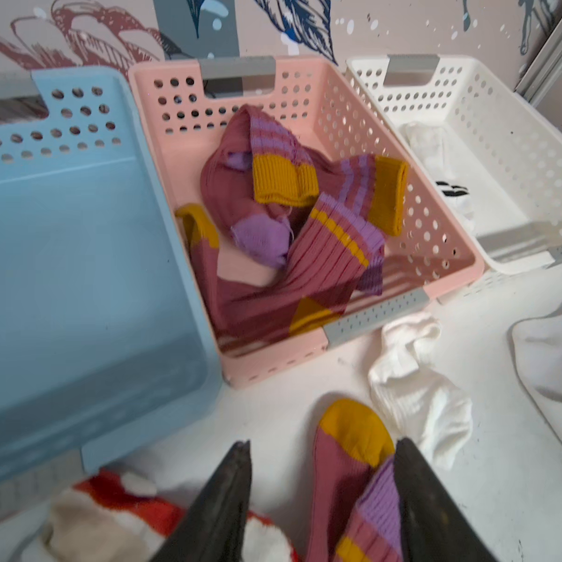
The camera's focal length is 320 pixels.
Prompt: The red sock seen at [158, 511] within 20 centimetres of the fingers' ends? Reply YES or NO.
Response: YES

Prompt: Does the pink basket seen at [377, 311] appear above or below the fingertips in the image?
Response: In the image, the pink basket seen at [377, 311] is above the fingertips.

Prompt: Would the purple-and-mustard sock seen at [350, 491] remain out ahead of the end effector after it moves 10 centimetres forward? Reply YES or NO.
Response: NO

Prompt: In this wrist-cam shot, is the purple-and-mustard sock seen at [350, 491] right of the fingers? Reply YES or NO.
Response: YES

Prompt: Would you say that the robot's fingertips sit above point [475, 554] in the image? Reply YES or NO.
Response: YES.

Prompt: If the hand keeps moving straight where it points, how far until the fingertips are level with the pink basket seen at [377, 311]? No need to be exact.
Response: Roughly 0.11 metres ahead of the tips.

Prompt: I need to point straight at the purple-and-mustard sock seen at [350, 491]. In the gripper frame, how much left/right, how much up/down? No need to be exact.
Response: It's 0.02 metres to the right and 0.13 metres down.

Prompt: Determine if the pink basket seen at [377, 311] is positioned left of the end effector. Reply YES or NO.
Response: NO

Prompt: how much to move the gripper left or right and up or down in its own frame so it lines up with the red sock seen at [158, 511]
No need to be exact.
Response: The alignment correction needed for the red sock seen at [158, 511] in the end effector's frame is 0.10 metres to the left and 0.12 metres down.

